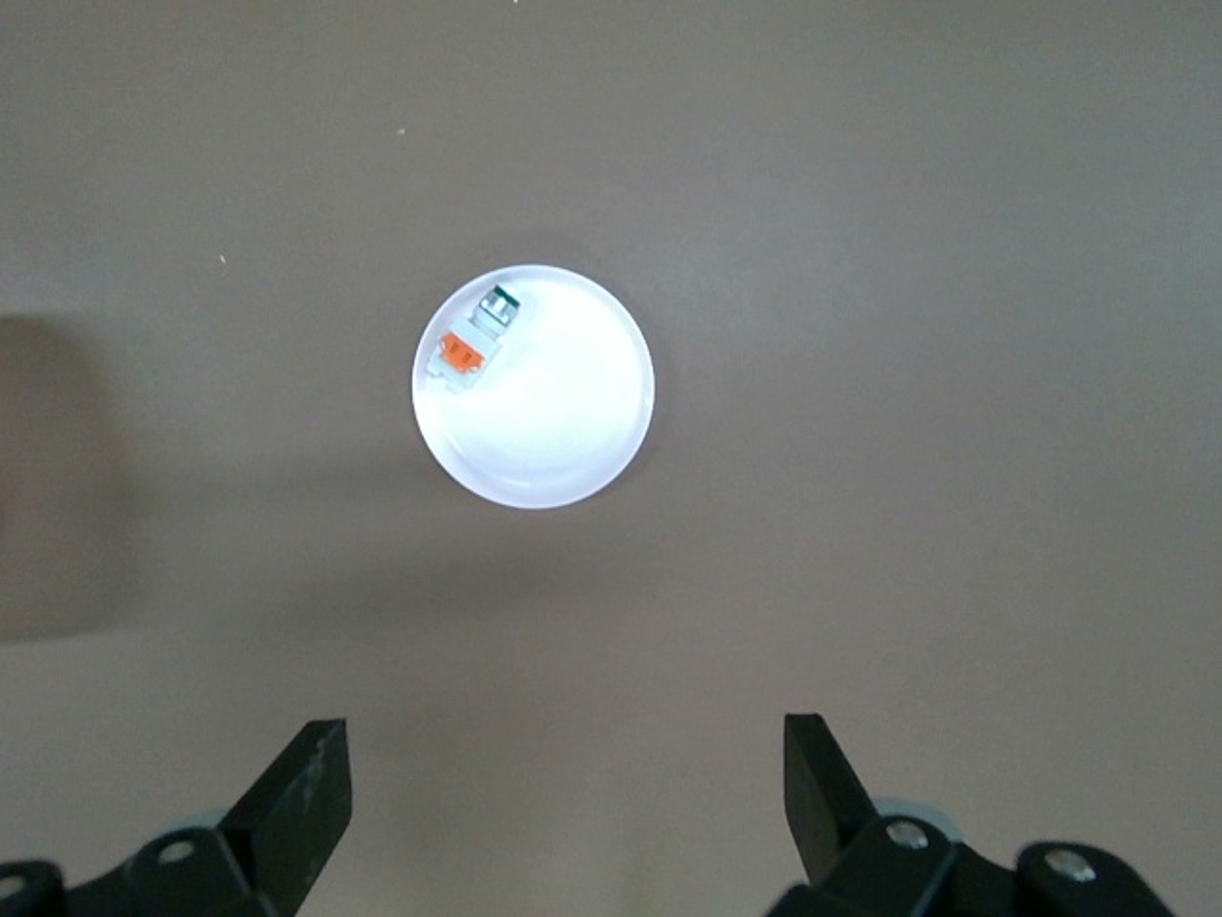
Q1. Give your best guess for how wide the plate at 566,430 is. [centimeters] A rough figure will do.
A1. Edge to edge, the plate at 566,430 spans 19 cm.

